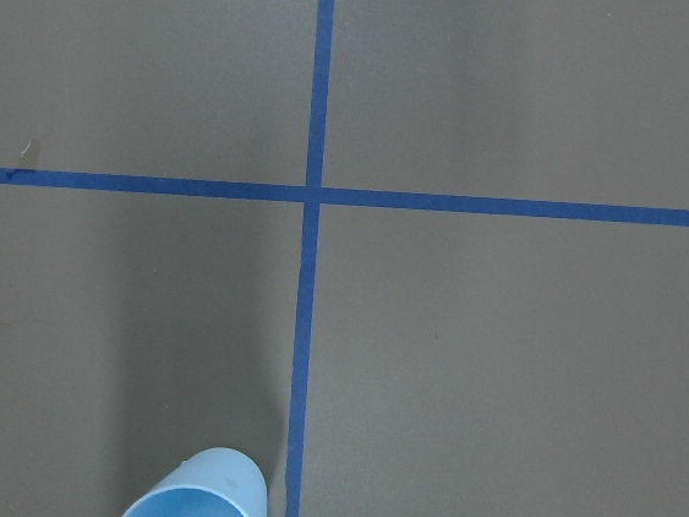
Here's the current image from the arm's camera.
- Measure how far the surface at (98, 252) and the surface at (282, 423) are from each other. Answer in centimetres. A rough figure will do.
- My estimate is 16 cm.
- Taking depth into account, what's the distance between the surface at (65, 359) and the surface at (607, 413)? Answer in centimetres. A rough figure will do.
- They're about 35 cm apart.
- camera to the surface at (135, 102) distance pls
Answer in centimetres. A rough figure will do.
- That's 35 cm.
